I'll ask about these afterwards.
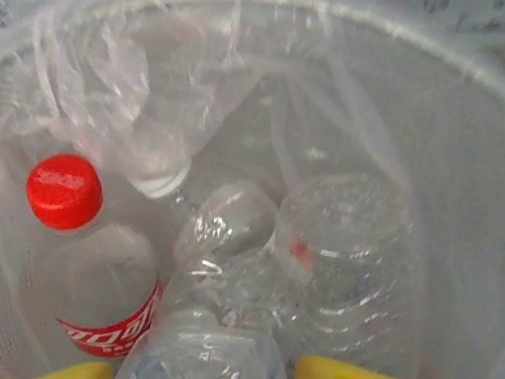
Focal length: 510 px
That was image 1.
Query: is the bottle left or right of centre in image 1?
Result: left
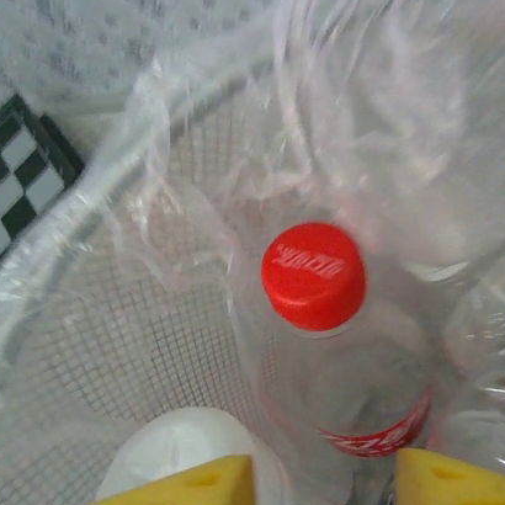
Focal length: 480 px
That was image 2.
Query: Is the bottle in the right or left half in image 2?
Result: right
